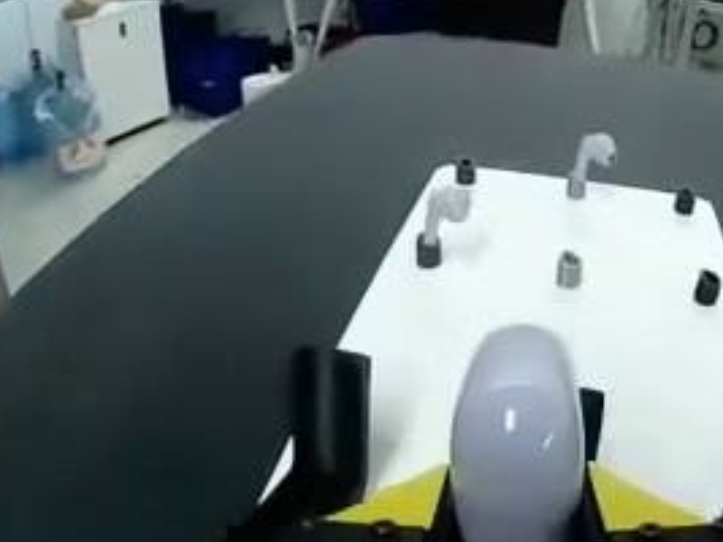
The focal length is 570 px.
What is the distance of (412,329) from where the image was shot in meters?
0.214

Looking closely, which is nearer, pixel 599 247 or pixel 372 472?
pixel 372 472

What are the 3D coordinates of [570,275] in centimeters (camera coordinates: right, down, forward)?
(8.4, 0.2, 22.0)

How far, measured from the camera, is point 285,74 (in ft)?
8.387

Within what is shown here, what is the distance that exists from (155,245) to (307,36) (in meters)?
2.665

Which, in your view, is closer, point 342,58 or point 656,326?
point 656,326

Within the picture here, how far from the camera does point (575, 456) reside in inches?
3.58

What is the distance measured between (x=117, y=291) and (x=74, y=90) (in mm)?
2246

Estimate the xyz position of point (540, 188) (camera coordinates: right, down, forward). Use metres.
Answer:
(0.096, -0.045, 0.297)

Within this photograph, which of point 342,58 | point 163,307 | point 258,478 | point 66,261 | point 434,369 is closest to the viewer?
point 258,478

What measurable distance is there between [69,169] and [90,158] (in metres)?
0.108

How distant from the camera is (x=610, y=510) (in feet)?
0.278

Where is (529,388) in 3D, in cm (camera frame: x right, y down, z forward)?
(2.8, 2.1, 9.4)

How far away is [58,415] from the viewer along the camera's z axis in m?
0.201

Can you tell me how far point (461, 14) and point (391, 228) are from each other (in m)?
1.971

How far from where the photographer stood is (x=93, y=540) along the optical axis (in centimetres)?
15.6

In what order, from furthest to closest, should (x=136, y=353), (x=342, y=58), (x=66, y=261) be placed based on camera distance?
(x=342, y=58) → (x=66, y=261) → (x=136, y=353)

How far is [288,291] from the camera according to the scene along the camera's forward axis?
0.252m

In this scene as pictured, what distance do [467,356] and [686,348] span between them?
8.3cm

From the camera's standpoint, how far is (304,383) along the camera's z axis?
149 mm

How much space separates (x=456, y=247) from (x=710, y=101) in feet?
1.232

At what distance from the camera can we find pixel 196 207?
1.064 ft

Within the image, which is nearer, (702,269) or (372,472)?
(372,472)
